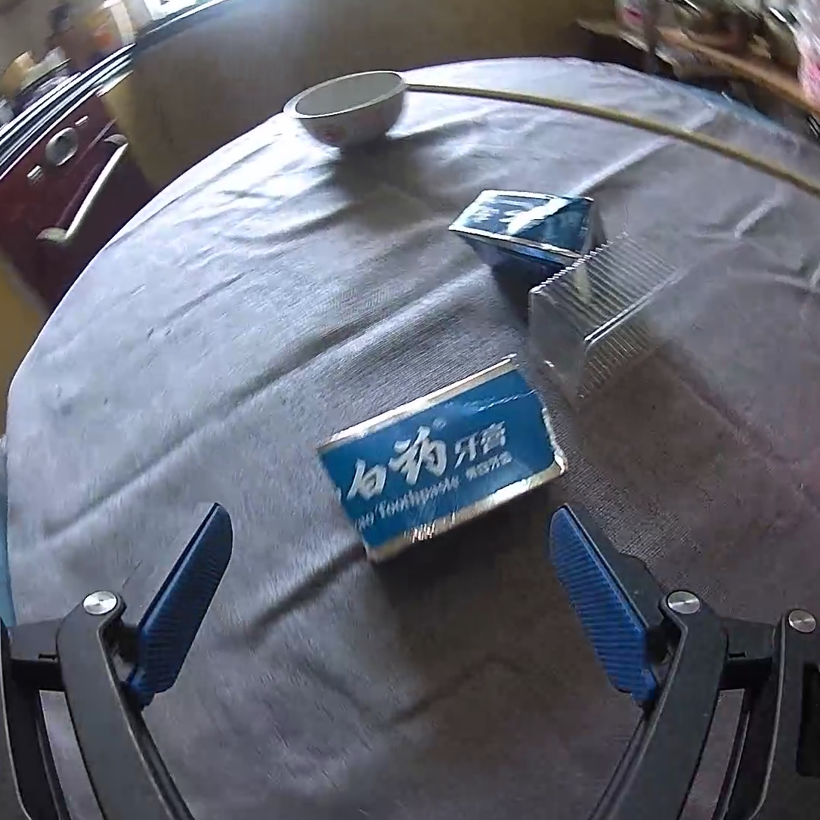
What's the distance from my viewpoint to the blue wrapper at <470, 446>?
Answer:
17 centimetres
